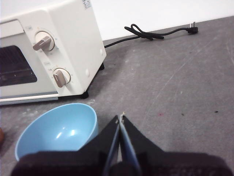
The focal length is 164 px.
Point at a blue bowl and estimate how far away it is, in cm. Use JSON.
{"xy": [59, 133], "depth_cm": 29.6}
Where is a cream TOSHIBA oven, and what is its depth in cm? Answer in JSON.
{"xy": [51, 54], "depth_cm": 31.8}
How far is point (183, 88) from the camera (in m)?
0.345
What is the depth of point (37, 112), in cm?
39.9
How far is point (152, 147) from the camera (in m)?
0.084
